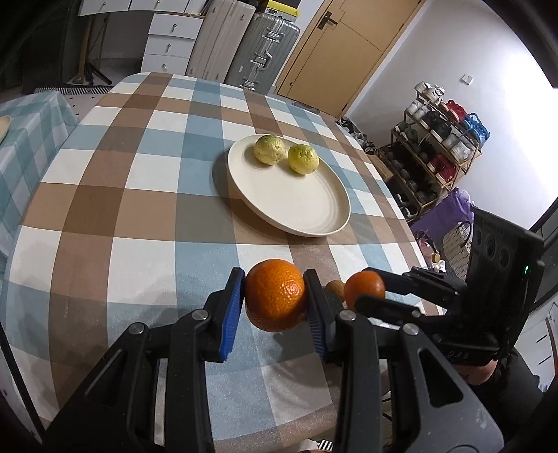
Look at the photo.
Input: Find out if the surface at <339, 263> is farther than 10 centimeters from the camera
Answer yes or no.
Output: yes
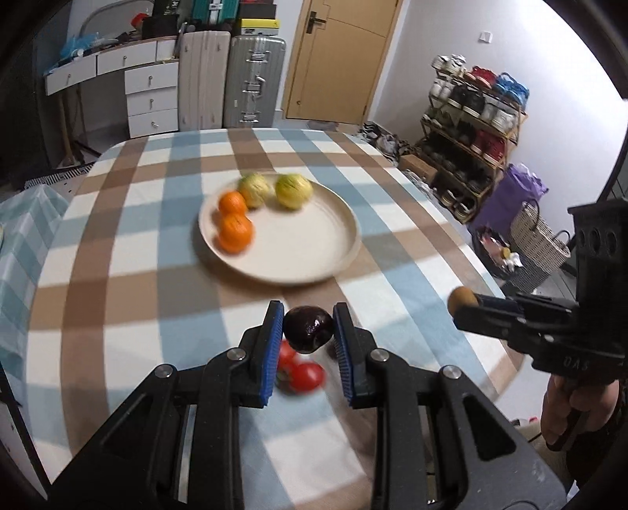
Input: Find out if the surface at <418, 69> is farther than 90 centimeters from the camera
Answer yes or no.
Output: yes
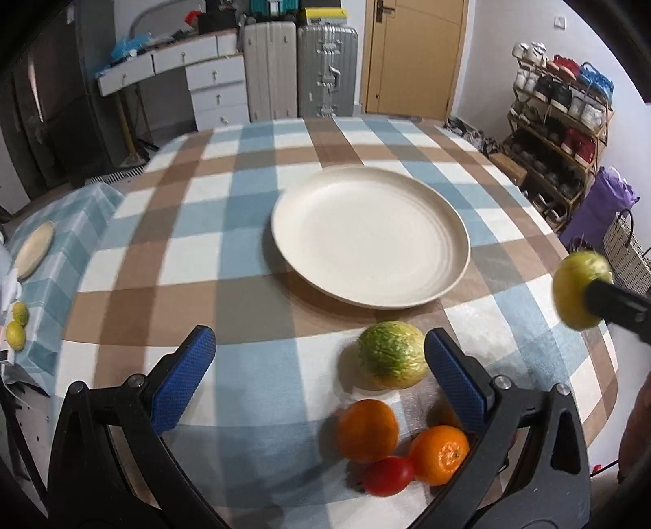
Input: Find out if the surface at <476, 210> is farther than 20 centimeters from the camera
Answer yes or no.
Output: yes
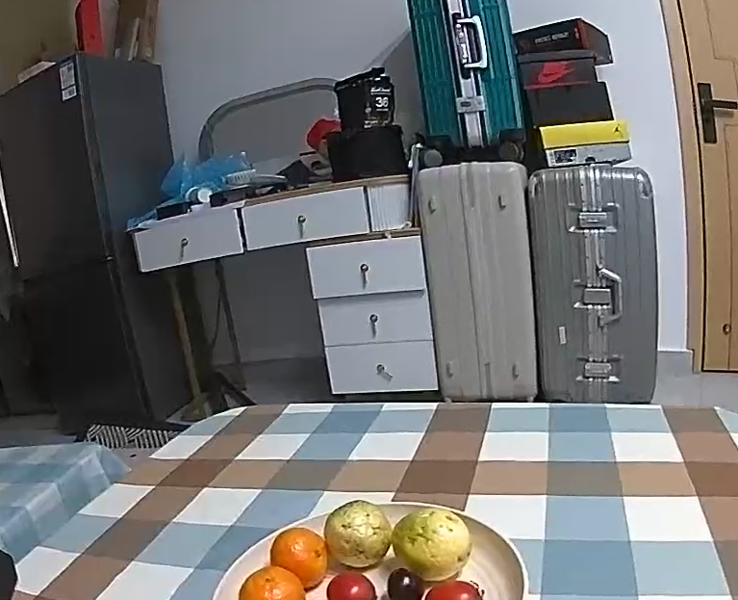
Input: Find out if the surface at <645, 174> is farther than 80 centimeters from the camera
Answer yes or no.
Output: yes
